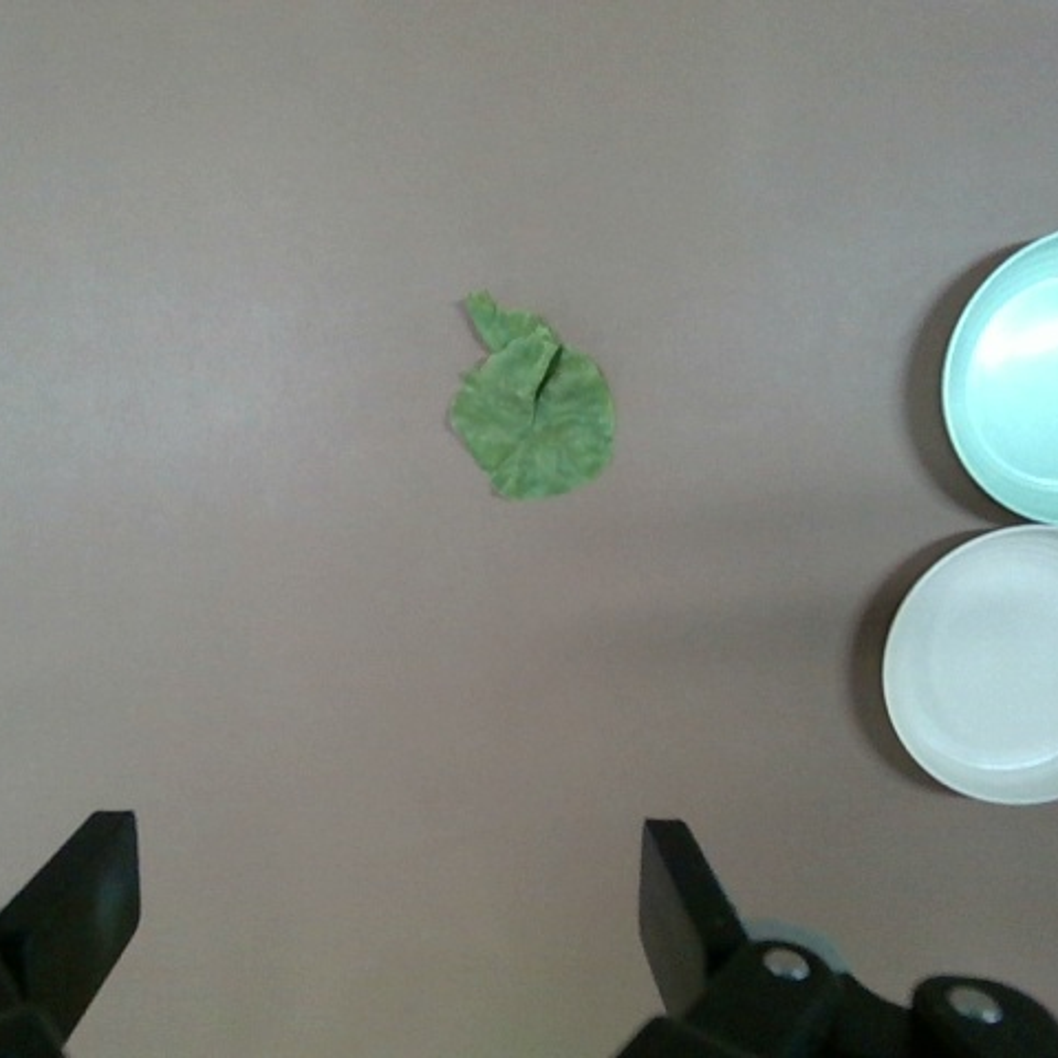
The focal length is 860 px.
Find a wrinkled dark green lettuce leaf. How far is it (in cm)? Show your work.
Position in the image: (534, 408)
Opposite edges: (521, 498), (546, 324)
Apparent size = √((546 − 521)² + (498 − 324)²) = 176 px
Real size ≈ 12.0 cm
Distance = focal length × real size / apparent size = 860 × 12.0 / 176 = 58.6 cm
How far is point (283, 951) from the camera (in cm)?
64.9
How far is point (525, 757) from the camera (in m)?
0.63
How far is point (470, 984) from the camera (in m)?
0.65
